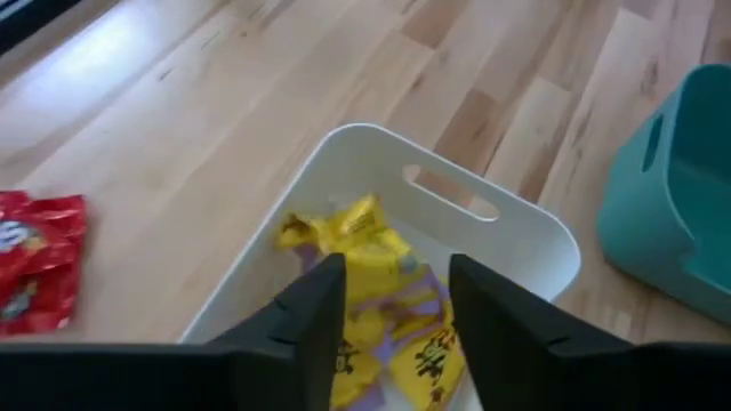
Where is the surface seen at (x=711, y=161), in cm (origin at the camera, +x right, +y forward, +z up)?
(27.1, 28.9, 3.7)

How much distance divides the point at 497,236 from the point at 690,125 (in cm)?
19.4

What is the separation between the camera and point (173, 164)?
0.260 m

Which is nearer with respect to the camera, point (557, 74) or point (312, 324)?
point (312, 324)

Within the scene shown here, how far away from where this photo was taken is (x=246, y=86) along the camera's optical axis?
11.53 inches

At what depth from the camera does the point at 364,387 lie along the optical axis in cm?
19.0

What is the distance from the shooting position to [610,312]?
0.822 ft

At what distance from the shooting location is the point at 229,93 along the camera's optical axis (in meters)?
0.289

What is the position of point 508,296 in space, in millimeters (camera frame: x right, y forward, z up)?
(29, 77, -18)

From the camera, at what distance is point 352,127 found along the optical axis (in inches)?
7.43

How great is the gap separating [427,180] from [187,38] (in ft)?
0.758

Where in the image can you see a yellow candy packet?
(347, 226)

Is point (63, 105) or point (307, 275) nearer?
point (307, 275)

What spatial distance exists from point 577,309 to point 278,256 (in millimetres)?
202

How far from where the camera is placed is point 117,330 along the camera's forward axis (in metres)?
0.215

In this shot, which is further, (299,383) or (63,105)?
(63,105)

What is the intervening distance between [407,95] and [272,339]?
0.906ft

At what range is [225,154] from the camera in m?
0.267
